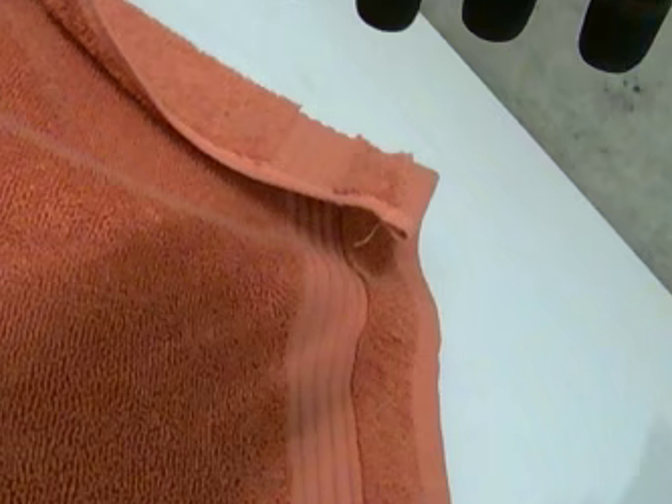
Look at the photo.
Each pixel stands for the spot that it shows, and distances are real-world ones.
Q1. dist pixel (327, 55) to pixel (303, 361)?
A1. 27.0 cm

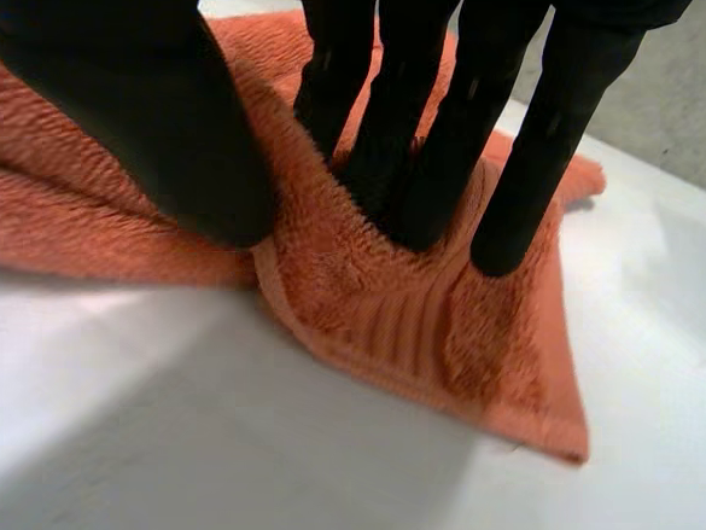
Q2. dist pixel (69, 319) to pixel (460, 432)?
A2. 9.7 cm

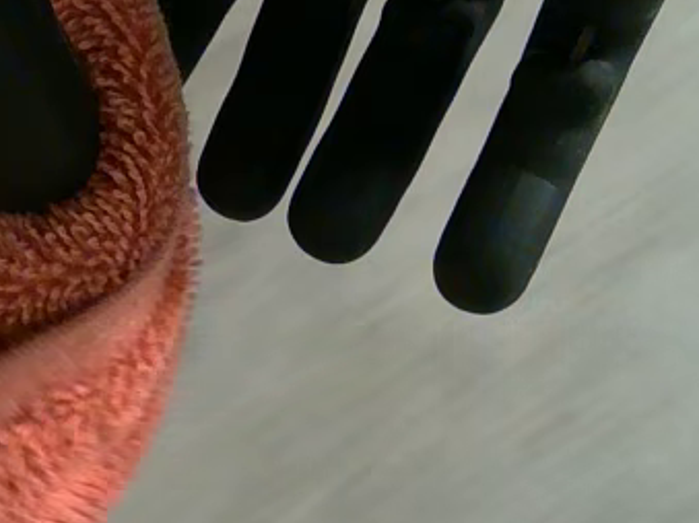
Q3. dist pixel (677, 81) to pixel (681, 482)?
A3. 29.6 cm

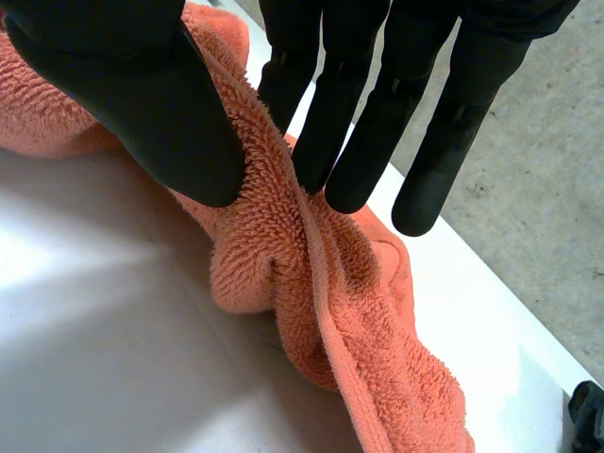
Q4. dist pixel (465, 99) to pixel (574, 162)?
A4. 52.7 cm

